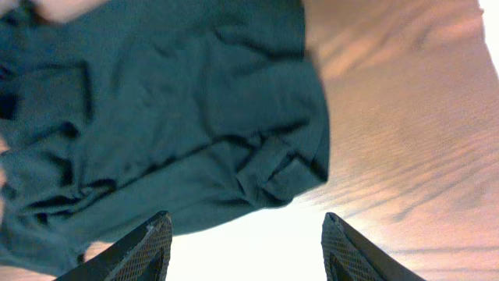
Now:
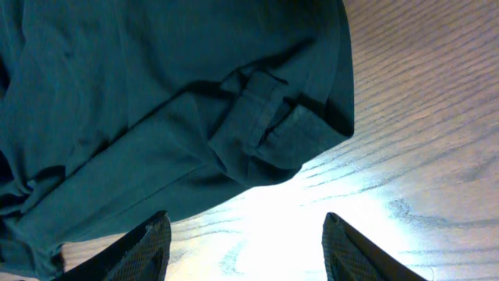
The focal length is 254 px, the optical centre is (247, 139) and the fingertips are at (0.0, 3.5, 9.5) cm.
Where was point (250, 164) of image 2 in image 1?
[260, 193]
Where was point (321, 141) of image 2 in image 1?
[307, 184]
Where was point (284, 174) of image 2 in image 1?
[281, 202]
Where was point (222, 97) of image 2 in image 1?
[247, 147]
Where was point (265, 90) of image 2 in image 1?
[276, 147]
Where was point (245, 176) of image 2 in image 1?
[256, 199]
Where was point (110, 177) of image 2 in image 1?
[152, 192]
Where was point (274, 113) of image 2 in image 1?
[279, 162]
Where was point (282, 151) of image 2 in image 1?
[282, 187]
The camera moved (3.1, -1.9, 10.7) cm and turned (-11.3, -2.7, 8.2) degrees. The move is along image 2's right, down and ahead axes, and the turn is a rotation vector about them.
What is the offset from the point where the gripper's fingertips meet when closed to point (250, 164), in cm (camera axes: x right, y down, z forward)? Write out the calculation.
Match in image 1: (260, 193)
Lens distortion: small
Corrected for the turn = (260, 193) rotated by (11.3, 2.7, -8.2) degrees = (276, 139)
Parallax in x = 276 − 250 = 26 px
Pixels from centre = 276 − 247 = 29 px
Depth = (focal length × move right − pixels from centre × move ahead) ÷ parallax = (254 × 3.1 − 29 × 10.7) ÷ 26 = (787.4 − 310.3) ÷ 26 = 477.1 ÷ 26 = 18.4 cm
Right of the camera = (x − centre x) × depth ÷ focal length = (250 − 247) × 18.4 ÷ 254 = 0.2 cm
Down from the camera = (y − centre y) × depth ÷ focal length = (164 − 139) × 18.4 ÷ 254 = 1.8 cm
Offset = (right, down, depth) − fingertips = (0.2, 1.8, 18.4) − (0.0, 3.5, 9.5) = (0.2, -1.7, 8.9) cm
Between the fingers? no
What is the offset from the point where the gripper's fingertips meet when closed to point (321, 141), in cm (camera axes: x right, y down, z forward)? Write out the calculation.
Match in image 1: (307, 184)
Lens distortion: small
Corrected for the turn = (307, 184) rotated by (11.3, 2.7, -8.2) degrees = (321, 124)
Parallax in y = 124 − 141 = -17 px
Pixels from centre = 124 − 139 = -15 px
Depth = (focal length × move down − pixels from centre × move ahead) ÷ parallax = (254 × (-1.9) − (-15) × 10.7) ÷ (-17) = (-482.6 − (-160.5)) ÷ (-17) = -322.1 ÷ (-17) = 18.9 cm
Right of the camera = (x − centre x) × depth ÷ focal length = (321 − 247) × 18.9 ÷ 254 = 5.5 cm
Down from the camera = (y − centre y) × depth ÷ focal length = (141 − 139) × 18.9 ÷ 254 = 0.1 cm
Offset = (right, down, depth) − fingertips = (5.5, 0.1, 18.9) − (0.0, 3.5, 9.5) = (5.5, -3.4, 9.4) cm
Between the fingers? no
